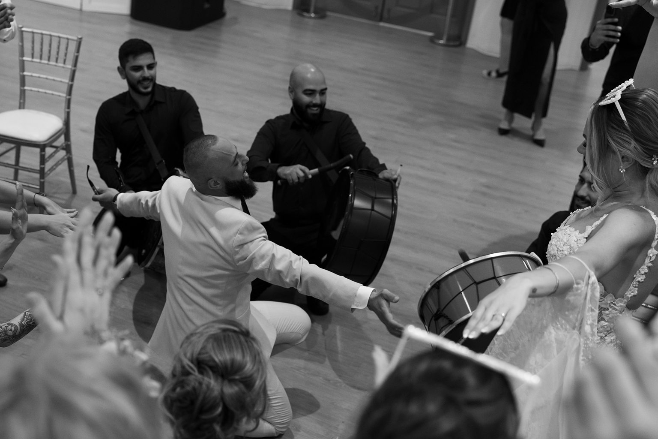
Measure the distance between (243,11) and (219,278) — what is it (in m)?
7.12

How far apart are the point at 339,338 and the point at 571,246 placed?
1494 millimetres

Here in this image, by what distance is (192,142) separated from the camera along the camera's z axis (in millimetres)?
2539

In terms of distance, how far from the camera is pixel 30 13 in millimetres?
7414

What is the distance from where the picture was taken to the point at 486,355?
1.93 metres

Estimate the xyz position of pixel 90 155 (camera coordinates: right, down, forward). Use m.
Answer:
(-1.64, -0.44, 4.71)

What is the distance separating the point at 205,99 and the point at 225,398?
4658 mm

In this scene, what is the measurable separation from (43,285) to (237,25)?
18.4ft

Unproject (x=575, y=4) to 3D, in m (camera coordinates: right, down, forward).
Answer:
(2.84, -2.47, 7.91)

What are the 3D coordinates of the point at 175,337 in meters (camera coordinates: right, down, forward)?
(-0.58, 0.44, 2.59)

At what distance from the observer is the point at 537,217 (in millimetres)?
4742

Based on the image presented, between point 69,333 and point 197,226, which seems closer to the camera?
point 69,333

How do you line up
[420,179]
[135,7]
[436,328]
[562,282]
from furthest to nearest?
[135,7] → [420,179] → [436,328] → [562,282]

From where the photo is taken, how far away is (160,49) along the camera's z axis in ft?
22.9

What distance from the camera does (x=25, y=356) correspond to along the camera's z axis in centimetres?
288

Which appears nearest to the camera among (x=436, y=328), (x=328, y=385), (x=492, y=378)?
(x=492, y=378)

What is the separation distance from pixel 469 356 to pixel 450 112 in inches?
223

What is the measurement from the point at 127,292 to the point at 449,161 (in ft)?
9.54

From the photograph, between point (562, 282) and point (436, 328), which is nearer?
point (562, 282)

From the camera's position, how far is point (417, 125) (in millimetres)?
6051

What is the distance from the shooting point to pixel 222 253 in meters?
2.40

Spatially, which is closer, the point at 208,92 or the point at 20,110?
the point at 20,110

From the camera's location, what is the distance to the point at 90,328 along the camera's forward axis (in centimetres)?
120
